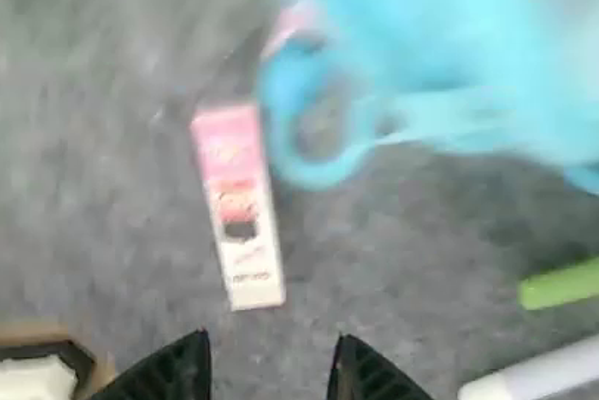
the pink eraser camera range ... 18.0 centimetres.
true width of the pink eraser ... 1.7 centimetres.
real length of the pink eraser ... 6.0 centimetres.
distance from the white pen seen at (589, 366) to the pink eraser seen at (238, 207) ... 11.7 centimetres.
